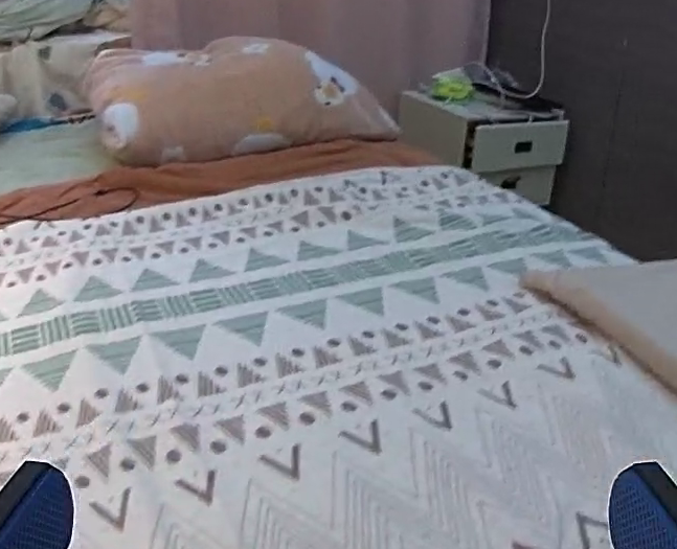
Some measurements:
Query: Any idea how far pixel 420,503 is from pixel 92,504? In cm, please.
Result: About 27.8 cm.
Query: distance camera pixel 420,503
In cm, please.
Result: About 51.8 cm from the camera.
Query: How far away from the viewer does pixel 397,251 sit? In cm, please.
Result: It's 96.7 cm away.
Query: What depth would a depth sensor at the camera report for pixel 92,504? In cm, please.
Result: It's roughly 49.3 cm from the lens.
